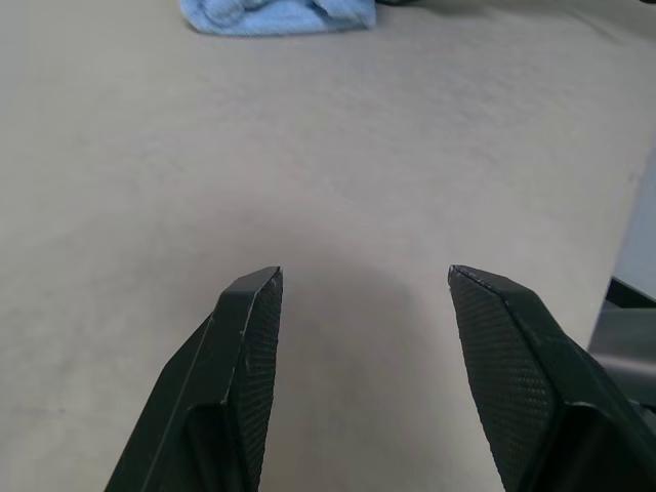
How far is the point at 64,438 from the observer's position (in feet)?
0.372

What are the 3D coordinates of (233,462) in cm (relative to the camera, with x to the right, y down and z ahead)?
(-1.5, 3.4, 6.3)

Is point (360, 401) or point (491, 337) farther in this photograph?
point (360, 401)

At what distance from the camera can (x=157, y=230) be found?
0.160m

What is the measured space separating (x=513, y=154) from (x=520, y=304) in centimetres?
17.2

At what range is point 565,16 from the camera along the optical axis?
314mm

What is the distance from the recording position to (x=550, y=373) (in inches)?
2.37

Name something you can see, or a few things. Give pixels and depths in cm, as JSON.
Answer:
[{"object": "towel", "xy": [278, 15], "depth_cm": 25.1}]

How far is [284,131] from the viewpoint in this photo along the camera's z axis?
20.4cm

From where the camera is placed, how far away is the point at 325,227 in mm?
168

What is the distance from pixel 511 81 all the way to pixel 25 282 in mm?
283

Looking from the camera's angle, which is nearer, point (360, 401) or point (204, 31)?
point (360, 401)

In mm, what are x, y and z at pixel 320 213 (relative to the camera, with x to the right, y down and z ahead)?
(-3, -14, 172)

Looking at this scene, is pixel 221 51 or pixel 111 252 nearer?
pixel 111 252

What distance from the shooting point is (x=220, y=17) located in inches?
9.50

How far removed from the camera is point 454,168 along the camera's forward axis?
20.4 centimetres

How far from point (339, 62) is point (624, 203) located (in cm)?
17.8

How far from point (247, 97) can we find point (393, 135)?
0.266 ft
